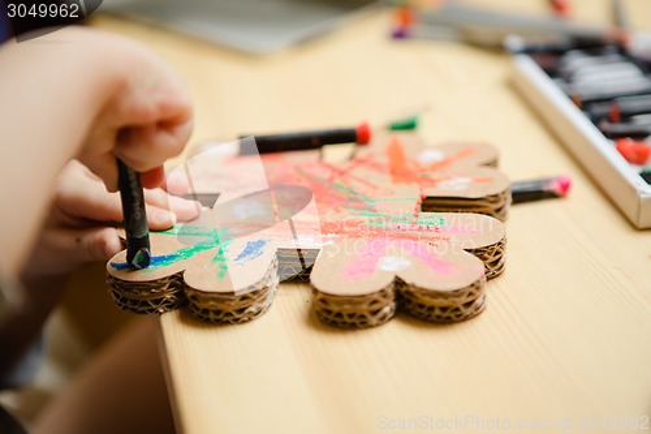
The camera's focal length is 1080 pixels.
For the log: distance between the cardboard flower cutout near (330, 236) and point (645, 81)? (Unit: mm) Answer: 270 millimeters
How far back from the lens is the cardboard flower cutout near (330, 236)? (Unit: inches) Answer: 21.5 inches
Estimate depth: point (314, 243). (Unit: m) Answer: 0.543 meters
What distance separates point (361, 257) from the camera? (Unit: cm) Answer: 52.6 centimeters
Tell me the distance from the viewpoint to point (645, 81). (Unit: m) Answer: 0.695 meters
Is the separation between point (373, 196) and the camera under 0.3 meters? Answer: no
